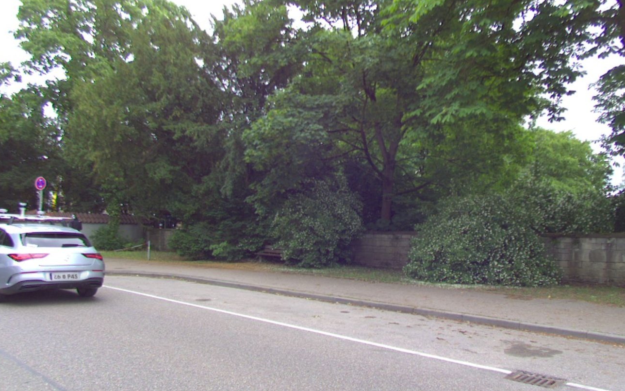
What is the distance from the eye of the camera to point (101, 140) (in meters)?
17.7

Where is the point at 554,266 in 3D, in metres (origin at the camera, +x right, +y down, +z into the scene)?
(6.28, 1.78, 12.20)

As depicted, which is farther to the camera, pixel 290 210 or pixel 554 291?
pixel 290 210

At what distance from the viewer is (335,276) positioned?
14.5m

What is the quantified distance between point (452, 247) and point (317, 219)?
5348 mm

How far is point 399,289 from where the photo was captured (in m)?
11.8

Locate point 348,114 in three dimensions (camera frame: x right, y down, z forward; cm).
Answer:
(99, -209, 1302)

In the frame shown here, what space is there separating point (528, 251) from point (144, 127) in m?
15.8

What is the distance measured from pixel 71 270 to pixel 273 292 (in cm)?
478

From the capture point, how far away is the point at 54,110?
26121 millimetres

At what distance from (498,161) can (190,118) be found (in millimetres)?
12808

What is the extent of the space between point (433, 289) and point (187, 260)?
1254cm

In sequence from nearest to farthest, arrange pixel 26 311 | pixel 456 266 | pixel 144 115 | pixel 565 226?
pixel 26 311
pixel 456 266
pixel 565 226
pixel 144 115

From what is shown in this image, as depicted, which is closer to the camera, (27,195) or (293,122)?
(293,122)

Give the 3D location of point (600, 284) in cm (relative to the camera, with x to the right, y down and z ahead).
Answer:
(757, 227, 1225)

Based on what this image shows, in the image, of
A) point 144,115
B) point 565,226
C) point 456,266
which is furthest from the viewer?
point 144,115

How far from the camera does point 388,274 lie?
49.8 feet

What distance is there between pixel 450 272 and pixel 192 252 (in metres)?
11.0

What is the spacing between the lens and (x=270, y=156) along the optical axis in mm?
14739

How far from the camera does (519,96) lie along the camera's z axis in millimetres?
11869

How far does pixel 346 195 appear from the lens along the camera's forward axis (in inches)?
751

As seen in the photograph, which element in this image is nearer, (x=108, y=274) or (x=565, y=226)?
(x=108, y=274)

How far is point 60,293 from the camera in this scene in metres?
7.74
